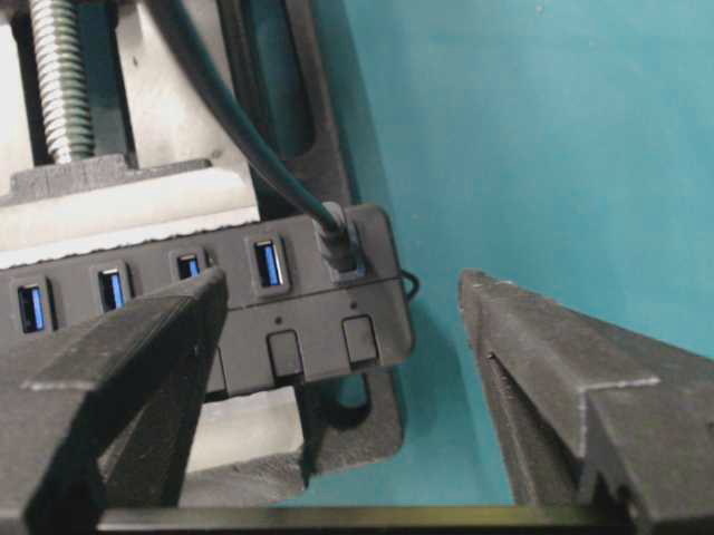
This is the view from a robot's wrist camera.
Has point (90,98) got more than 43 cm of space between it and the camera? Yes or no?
no
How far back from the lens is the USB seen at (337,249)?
I'd estimate 17.2 cm.
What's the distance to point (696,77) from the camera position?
It's 26.8 cm away.
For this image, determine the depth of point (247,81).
Roughly 24.6 cm from the viewpoint.
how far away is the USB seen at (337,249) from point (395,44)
I get 12.5 cm.
